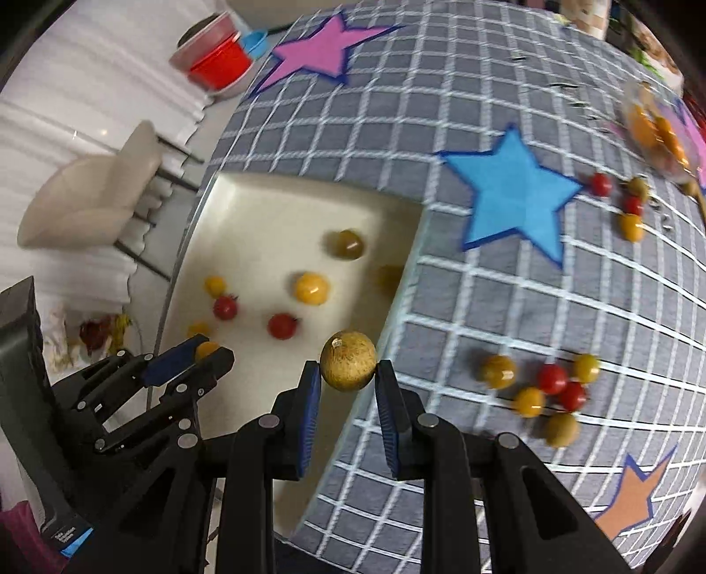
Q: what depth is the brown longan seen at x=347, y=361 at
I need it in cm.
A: 10.9
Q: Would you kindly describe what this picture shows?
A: A black gripper holds a round brown item above a pale tray on a grey checked tablecloth, with small red, yellow and brown round items and colourful star shapes around it.
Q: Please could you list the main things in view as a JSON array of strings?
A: ["black gripper", "round brown item", "pale tray", "checked tablecloth", "blue star", "pink star", "orange star", "small red round items", "small yellow round items", "beige chair", "red container", "clear bowl", "white curtain"]
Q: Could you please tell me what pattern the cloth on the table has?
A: White grid lines on grey
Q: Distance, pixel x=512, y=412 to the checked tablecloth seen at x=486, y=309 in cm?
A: 7.8
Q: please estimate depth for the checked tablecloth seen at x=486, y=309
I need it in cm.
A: 17.0
